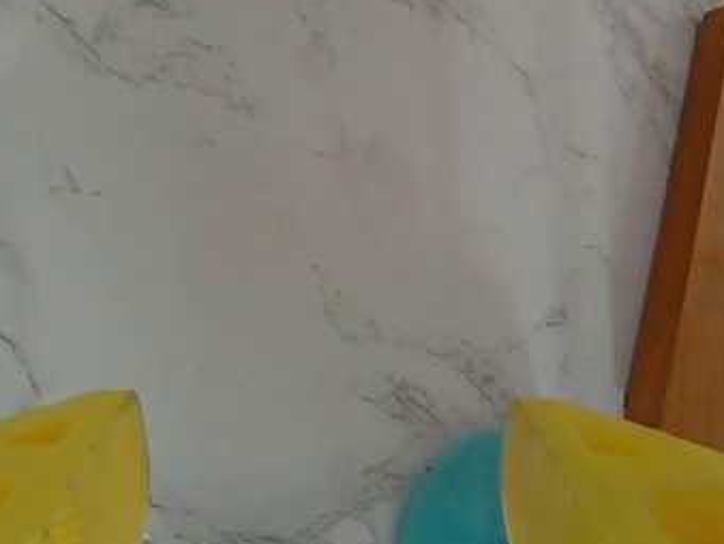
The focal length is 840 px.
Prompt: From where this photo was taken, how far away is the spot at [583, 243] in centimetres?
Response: 35.5

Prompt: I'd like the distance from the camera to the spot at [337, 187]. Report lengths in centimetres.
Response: 28.4

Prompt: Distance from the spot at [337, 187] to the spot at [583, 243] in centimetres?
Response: 12.4

